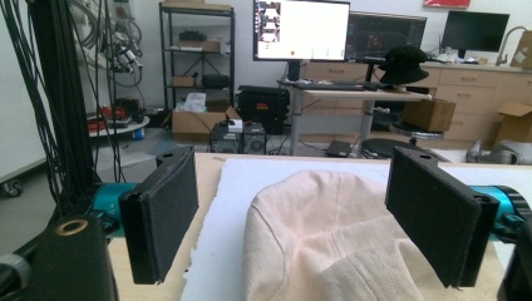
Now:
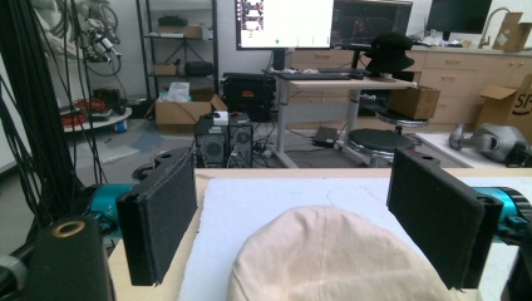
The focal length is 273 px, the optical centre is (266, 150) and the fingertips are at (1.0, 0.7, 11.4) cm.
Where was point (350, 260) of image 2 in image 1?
[363, 213]
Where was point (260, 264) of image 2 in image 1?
[277, 204]
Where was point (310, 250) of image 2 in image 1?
[324, 204]
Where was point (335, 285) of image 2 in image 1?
[349, 227]
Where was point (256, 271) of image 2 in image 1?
[273, 208]
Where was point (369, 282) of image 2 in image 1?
[381, 221]
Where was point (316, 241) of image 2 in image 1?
[330, 197]
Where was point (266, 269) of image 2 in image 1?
[282, 210]
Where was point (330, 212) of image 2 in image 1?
[344, 174]
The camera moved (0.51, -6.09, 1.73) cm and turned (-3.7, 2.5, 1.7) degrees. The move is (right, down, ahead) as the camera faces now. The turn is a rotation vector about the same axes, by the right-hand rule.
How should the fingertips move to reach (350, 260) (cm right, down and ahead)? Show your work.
In image 1: (363, 213)
Lens distortion: small
Without the rotation = (363, 213) rotated by (3.7, -2.5, -1.7) degrees = (350, 191)
Disparity in y = 191 - 260 = -69 px
Pixels from centre = 191 - 150 = 41 px
Depth = (focal length * move down - pixels from centre * move ahead) / disparity = (273 * (-6.09) - 41 * 1.73) / (-69) = (-1662.57 - 70.93) / (-69) = -1733.5 / (-69) = 25.1 cm
Right of the camera = (x - centre x) * depth / focal length = (350 - 266) * 25.1 / 273 = 7.7 cm
Down from the camera = (y - centre y) * depth / focal length = (260 - 150) * 25.1 / 273 = 10.1 cm
Offset = (right, down, depth) - fingertips = (7.7, 10.1, 25.1) - (1.0, 0.7, 11.4) = (6.7, 9.4, 13.7) cm
Would closing now pinch that exact spot? no
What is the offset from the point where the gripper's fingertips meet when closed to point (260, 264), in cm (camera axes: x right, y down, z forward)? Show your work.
In image 1: (277, 204)
Lens distortion: small
Without the rotation = (277, 204) rotated by (3.7, -2.5, -1.7) degrees = (266, 186)
Disparity in y = 186 - 264 = -78 px
Pixels from centre = 186 - 150 = 36 px
Depth = (focal length * move down - pixels from centre * move ahead) / disparity = (273 * (-6.09) - 36 * 1.73) / (-78) = (-1662.57 - 62.28) / (-78) = -1724.85 / (-78) = 22.1 cm
Right of the camera = (x - centre x) * depth / focal length = (260 - 266) * 22.1 / 273 = -0.5 cm
Down from the camera = (y - centre y) * depth / focal length = (264 - 150) * 22.1 / 273 = 9.2 cm
Offset = (right, down, depth) - fingertips = (-0.5, 9.2, 22.1) - (1.0, 0.7, 11.4) = (-1.5, 8.5, 10.7) cm
Would closing now pinch that exact spot? no
